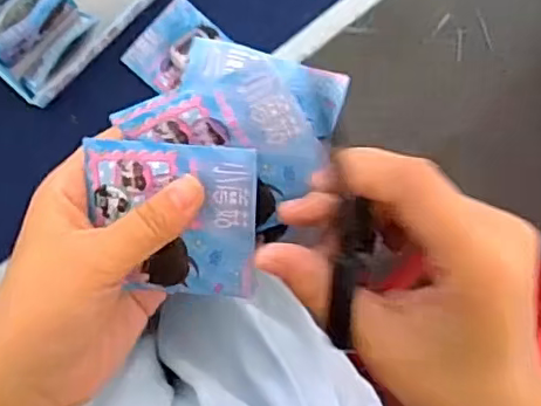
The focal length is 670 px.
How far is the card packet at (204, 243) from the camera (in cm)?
27.1
